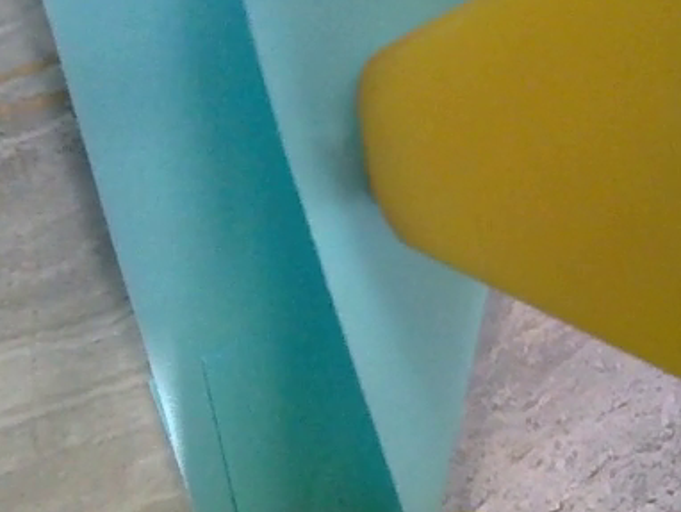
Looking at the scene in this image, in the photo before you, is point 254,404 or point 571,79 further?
point 254,404

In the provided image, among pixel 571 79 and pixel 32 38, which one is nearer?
pixel 571 79

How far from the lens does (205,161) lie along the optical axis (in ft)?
0.258

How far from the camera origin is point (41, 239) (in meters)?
0.072

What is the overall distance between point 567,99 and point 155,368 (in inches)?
2.09

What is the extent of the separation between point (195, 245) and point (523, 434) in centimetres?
6.4

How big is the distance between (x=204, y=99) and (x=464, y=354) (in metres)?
0.050

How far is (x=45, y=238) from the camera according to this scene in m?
0.072

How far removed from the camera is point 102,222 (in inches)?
2.97

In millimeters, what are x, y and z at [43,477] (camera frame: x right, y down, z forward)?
(-30, 22, 72)

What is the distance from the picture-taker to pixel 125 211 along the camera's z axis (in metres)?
0.076

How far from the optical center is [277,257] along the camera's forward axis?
0.084 meters

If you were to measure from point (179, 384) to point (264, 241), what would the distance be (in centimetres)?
1.9

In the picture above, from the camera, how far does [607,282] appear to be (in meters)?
0.045

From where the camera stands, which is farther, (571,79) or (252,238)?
(252,238)

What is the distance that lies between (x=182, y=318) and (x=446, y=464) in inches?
1.74

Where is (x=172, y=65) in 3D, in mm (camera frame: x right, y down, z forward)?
(-17, -20, 76)

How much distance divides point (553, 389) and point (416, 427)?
35mm

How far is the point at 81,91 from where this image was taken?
0.073 metres

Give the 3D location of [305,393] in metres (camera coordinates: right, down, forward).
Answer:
(-0.004, 0.017, 0.087)

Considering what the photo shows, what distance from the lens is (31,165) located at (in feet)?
0.235
